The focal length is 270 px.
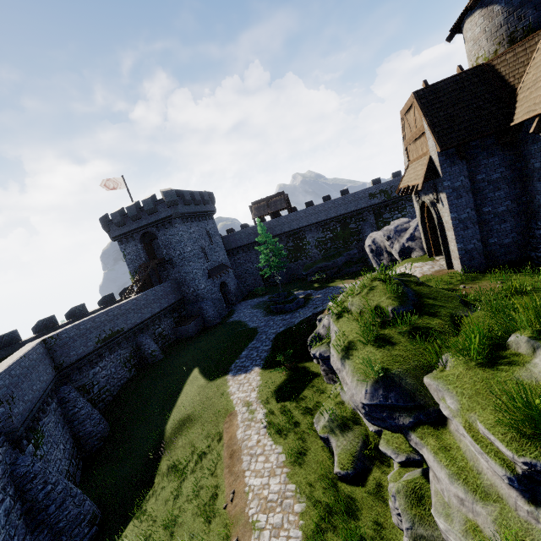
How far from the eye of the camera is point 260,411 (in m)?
14.4

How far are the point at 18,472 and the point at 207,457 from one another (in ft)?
26.3

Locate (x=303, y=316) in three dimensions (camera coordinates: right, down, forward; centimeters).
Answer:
(291, 401, 2355)

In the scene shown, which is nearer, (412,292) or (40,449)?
(412,292)

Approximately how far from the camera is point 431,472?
6211 millimetres

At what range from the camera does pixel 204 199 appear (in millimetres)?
38438

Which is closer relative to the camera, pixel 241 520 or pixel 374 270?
pixel 241 520

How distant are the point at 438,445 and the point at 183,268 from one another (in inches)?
1261

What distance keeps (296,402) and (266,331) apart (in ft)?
35.9

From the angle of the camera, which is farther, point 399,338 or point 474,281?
point 474,281

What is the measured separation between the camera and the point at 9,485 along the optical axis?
11.2m

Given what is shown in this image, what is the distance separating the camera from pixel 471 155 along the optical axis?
12.1 meters

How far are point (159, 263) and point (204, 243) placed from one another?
21.3 feet

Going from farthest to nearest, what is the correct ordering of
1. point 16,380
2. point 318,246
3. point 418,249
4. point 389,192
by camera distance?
point 318,246 → point 389,192 → point 418,249 → point 16,380

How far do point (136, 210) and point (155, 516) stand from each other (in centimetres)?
2961

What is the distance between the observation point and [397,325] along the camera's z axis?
9031 millimetres

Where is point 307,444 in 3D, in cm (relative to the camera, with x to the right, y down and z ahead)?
(154, 729, 1135)

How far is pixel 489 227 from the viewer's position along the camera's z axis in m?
12.6

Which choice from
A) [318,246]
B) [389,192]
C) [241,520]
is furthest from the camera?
[318,246]

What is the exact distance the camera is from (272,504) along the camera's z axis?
9.39 metres

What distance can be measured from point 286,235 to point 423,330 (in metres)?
36.3

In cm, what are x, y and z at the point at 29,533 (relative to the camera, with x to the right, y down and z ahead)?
(-999, 1090, 1120)

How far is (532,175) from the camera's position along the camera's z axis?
441 inches
